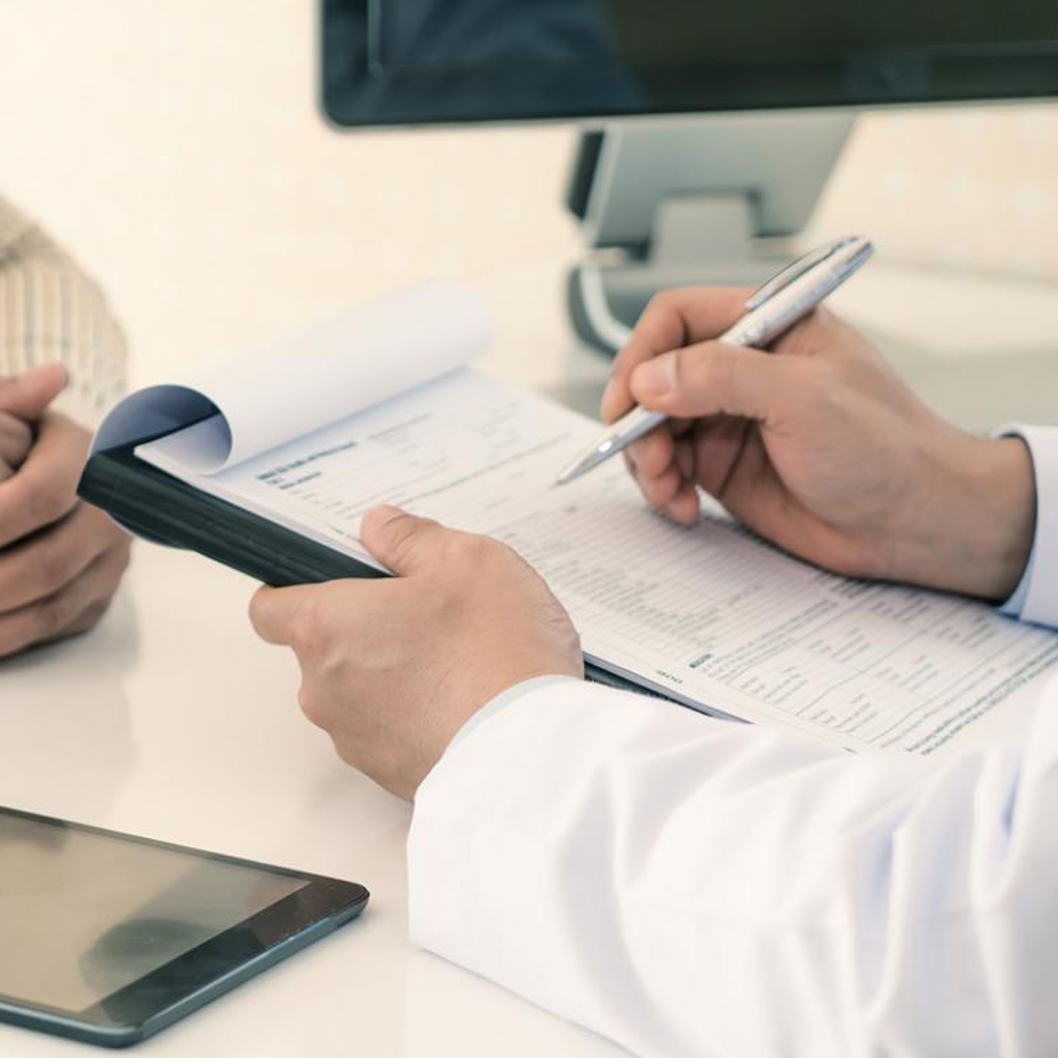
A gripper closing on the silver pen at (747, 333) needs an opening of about 1.1 cm.
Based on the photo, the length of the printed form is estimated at 27.1 cm.
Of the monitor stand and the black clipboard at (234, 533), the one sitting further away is the monitor stand.
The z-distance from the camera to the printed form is 82.7 cm.
